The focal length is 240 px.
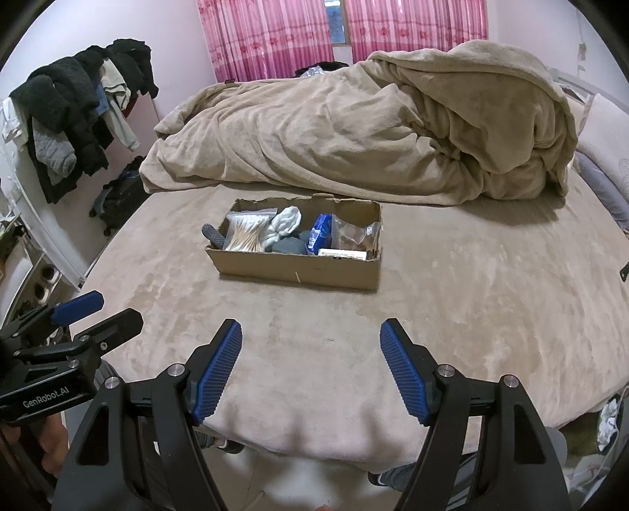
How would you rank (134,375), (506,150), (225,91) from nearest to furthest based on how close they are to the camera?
(134,375), (506,150), (225,91)

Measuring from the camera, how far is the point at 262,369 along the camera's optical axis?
0.281 meters

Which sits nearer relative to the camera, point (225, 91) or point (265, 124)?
point (265, 124)

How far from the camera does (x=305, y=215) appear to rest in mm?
407

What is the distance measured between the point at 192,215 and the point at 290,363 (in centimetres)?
43.0

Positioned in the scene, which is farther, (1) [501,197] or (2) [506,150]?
(1) [501,197]

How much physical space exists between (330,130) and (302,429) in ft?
1.647

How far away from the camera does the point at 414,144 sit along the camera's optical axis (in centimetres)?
39.4

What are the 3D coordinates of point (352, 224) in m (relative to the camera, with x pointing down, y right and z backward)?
(-0.056, 0.069, -0.395)

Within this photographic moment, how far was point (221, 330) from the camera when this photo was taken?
10.3 cm

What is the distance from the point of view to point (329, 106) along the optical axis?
0.442m

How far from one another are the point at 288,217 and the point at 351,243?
0.099 m

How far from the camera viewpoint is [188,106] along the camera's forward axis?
591mm

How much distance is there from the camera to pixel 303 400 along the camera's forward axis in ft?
0.831

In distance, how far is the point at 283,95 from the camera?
591 mm

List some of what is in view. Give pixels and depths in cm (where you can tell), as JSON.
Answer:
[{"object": "dark bag", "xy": [118, 200], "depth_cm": 109.5}, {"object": "blue packet", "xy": [319, 232], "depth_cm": 33.6}, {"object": "rack", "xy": [74, 118]}, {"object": "open cardboard box", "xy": [298, 269], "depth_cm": 32.8}, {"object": "white strip", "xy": [342, 254], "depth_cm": 31.8}, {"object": "pale grey sock", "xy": [285, 222], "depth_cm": 35.0}]

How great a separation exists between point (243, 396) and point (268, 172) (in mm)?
445

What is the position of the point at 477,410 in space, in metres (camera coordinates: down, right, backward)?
(0.056, 0.061, -0.060)
